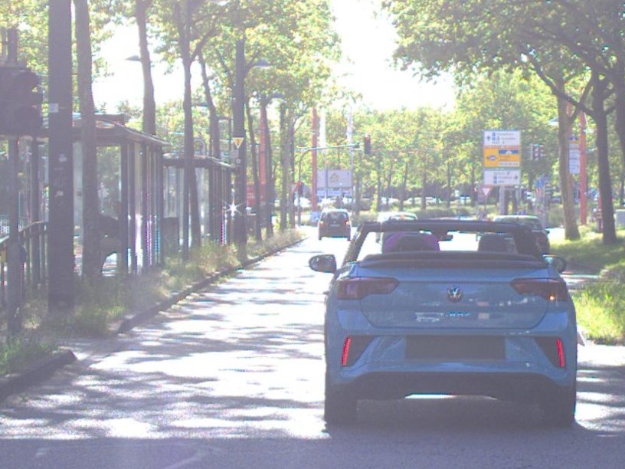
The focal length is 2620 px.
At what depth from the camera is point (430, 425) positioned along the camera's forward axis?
18.3 m

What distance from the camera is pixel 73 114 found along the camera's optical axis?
3372 centimetres

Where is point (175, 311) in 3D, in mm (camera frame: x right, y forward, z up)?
(-1893, 36106, -1053)

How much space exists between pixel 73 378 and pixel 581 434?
6.82 m

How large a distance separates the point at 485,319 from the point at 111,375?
270 inches

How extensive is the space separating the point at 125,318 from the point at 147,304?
358cm

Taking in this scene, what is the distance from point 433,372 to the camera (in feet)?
56.8

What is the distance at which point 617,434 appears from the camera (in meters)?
17.8

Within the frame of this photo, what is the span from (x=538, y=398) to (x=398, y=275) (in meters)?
1.40

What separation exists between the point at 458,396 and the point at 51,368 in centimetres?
563

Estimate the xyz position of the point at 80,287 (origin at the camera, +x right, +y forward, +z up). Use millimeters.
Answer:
(-2982, 33752, -678)

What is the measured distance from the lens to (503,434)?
1762 cm

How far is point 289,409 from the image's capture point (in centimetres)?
1983

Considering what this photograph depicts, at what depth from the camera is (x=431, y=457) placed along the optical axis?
15921mm

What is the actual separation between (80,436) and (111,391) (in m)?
4.06

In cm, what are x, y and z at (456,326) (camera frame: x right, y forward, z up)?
(95, 1737, -60)

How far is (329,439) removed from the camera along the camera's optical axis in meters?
17.3

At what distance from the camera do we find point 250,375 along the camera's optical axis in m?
23.8
